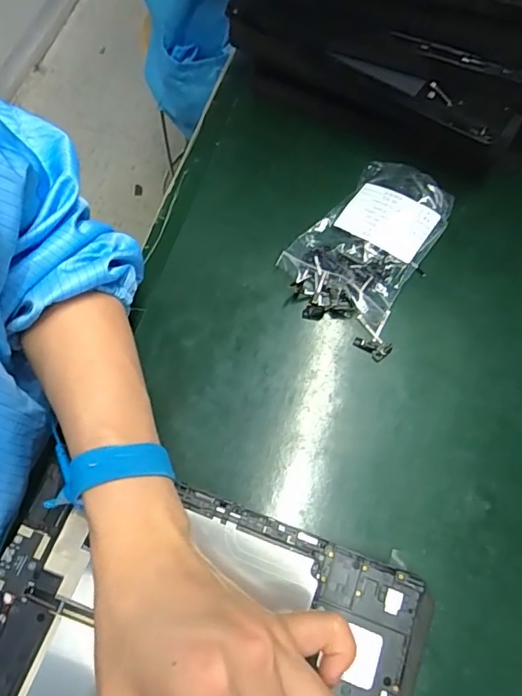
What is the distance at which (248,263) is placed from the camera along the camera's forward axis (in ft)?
1.35

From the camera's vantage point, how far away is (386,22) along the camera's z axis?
0.35 m

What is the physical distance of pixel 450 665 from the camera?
30.5 centimetres

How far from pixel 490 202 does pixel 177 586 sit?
39.0 cm

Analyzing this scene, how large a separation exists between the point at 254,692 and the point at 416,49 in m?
0.40

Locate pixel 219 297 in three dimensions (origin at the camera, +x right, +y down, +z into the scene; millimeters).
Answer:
(-33, -40, 397)

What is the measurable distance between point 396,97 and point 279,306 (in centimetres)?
18.1

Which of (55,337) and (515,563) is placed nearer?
(55,337)

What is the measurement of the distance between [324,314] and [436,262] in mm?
103

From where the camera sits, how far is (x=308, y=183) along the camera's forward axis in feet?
1.43

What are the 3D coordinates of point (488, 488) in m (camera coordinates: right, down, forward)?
(0.156, 0.097, 0.343)

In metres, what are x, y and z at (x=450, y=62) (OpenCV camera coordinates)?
(0.137, -0.207, 0.361)

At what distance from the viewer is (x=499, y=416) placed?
1.188 ft

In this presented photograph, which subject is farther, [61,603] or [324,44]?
[324,44]

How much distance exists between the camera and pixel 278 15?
1.234 ft

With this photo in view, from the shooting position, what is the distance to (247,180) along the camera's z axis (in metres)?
0.44

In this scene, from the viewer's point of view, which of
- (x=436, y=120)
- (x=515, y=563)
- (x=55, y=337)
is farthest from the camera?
(x=436, y=120)

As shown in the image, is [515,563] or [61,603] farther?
[515,563]

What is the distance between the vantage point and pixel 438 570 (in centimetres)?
32.5

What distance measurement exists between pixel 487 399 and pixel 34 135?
361mm

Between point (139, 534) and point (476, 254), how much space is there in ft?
1.10

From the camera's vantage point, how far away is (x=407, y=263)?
39.0 cm

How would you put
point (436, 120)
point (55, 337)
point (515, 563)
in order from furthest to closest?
point (436, 120), point (515, 563), point (55, 337)
